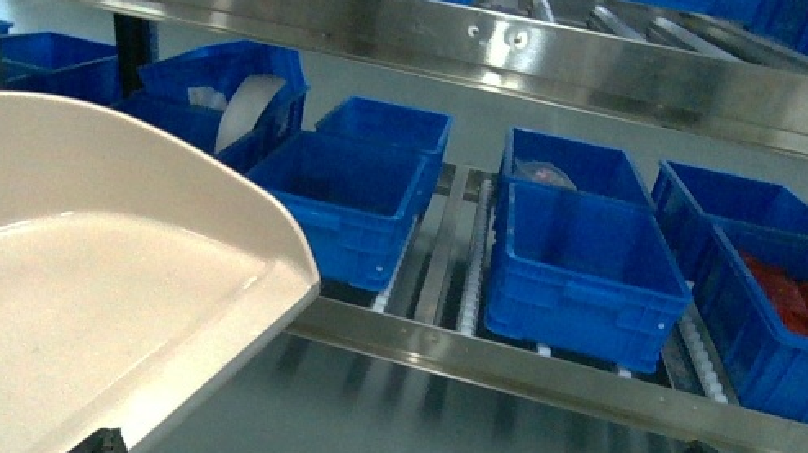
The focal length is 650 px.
Lateral shift needed to align the end effector with the beige glossy tray at (x=54, y=270)? -> 137 millimeters to the left.
Forward distance along the gripper's axis, fingertips to the beige glossy tray at (x=54, y=270)? -> Approx. 170 millimeters.
